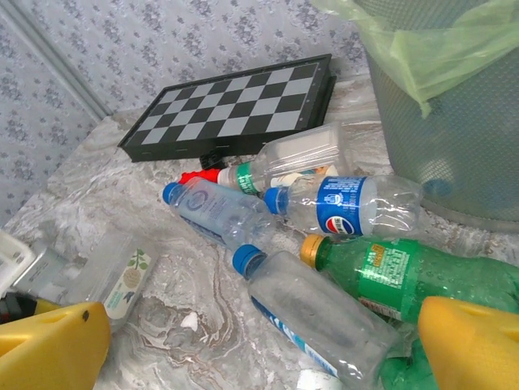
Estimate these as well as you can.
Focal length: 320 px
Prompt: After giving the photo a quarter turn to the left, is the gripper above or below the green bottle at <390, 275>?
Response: below

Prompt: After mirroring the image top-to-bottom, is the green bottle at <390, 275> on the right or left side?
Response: right

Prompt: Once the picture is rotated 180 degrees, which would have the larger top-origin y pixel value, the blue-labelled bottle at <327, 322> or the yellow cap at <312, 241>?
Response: the yellow cap

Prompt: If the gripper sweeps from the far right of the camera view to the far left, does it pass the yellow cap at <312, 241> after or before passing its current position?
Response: before

